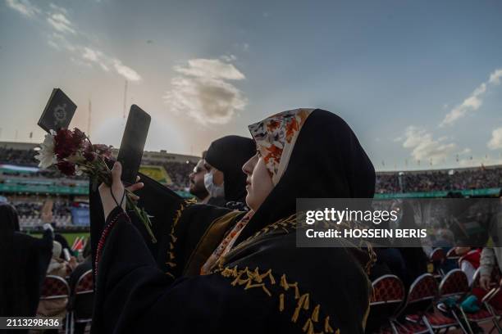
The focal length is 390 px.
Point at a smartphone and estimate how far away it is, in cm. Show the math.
Position in the image: (133, 143)
Opposite edges: (126, 184), (139, 108)
Apparent span = sqrt((139 - 126)^2 + (184 - 108)^2) = 77 px
Physical span: about 15.9 cm
Depth = focal length * physical span / apparent span = 390 * 15.9 / 77 = 80.5 cm
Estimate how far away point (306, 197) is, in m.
0.665
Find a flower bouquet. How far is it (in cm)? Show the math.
Position in the image: (84, 162)
Opposite edges: (46, 134), (156, 240)
Apparent span = sqrt((156 - 46)^2 + (240 - 134)^2) = 153 px
Physical span: about 29.7 cm
Depth = focal length * physical span / apparent span = 390 * 29.7 / 153 = 75.7 cm
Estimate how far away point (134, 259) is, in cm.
63.7
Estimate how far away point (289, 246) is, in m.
0.591
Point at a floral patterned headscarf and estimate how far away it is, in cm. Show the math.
Position in the image: (276, 163)
Opposite edges: (205, 274), (295, 109)
Apparent span = sqrt((295 - 205)^2 + (274 - 109)^2) = 188 px
Physical span: about 35.9 cm
Depth = focal length * physical span / apparent span = 390 * 35.9 / 188 = 74.5 cm
